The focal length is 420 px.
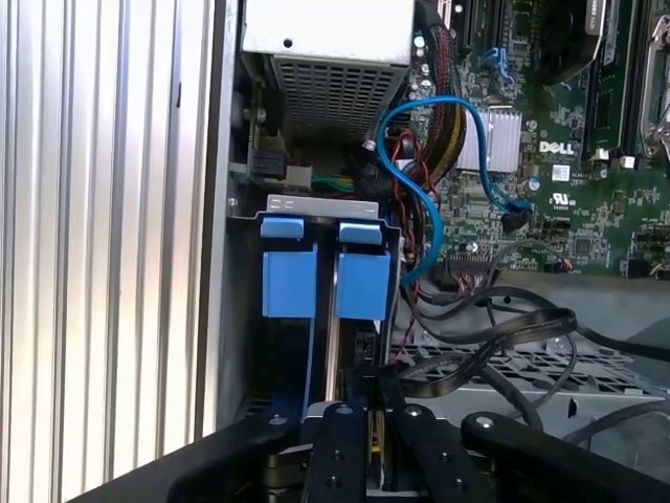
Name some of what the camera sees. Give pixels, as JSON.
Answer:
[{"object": "blue cable", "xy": [420, 200]}]

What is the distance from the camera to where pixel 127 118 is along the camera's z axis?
0.301 m

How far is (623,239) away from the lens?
1.026 ft

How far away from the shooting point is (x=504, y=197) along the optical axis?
302 mm

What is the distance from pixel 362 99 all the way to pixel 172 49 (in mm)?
188

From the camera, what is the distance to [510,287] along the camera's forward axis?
1.028 feet

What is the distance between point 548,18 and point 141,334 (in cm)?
36.4

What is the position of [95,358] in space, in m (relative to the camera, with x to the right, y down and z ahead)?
(-0.179, 0.077, 0.309)

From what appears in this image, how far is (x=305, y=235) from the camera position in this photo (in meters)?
0.166

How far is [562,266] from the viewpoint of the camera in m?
0.296

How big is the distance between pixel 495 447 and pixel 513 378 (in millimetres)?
177

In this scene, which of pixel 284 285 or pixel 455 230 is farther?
pixel 455 230

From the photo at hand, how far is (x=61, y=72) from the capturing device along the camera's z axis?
29.6cm

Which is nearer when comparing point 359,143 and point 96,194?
point 359,143

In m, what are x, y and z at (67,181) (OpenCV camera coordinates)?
(-0.195, -0.055, 0.300)

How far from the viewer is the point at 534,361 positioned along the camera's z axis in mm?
288

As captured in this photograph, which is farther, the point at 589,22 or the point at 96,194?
the point at 96,194

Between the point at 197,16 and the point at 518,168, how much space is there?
261 millimetres
